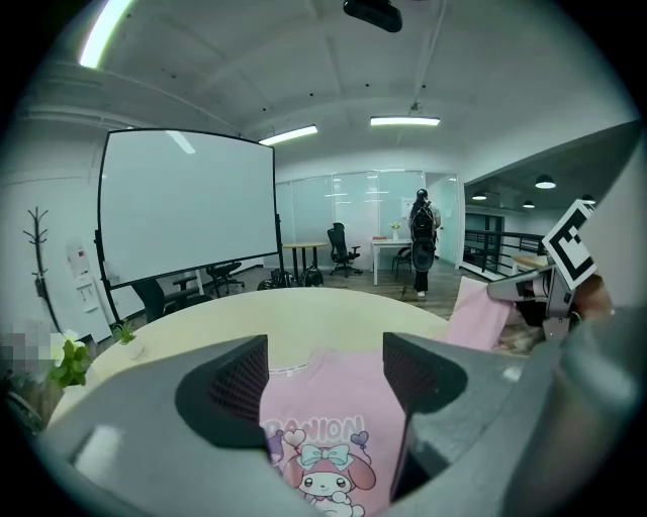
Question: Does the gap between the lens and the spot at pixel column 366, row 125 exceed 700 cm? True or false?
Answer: false

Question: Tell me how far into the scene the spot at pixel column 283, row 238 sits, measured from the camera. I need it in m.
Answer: 3.945 m

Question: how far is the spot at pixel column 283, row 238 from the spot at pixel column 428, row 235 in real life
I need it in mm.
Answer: 3286 mm

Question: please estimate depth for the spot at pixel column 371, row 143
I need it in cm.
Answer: 298.1 cm

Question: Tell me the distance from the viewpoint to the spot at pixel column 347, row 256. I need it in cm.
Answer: 309.7 cm

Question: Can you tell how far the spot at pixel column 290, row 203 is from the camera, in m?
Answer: 3.729 m

